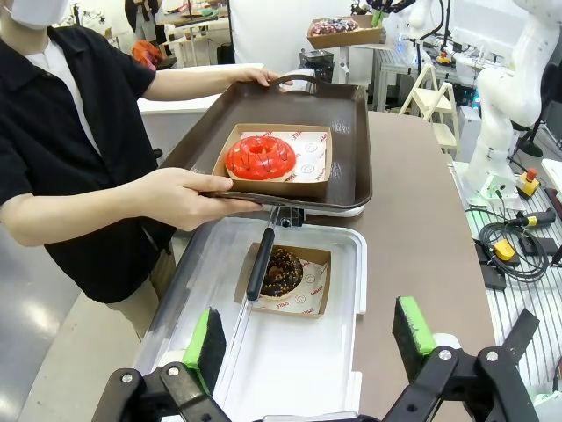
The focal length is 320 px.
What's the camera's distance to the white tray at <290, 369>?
The camera is 42.9 centimeters from the white tray at <290, 369>.
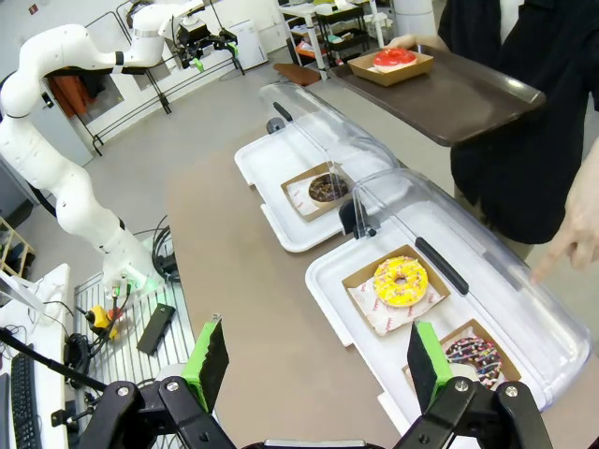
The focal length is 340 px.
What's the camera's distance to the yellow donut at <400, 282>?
The camera is 57.3 centimeters from the yellow donut at <400, 282>.
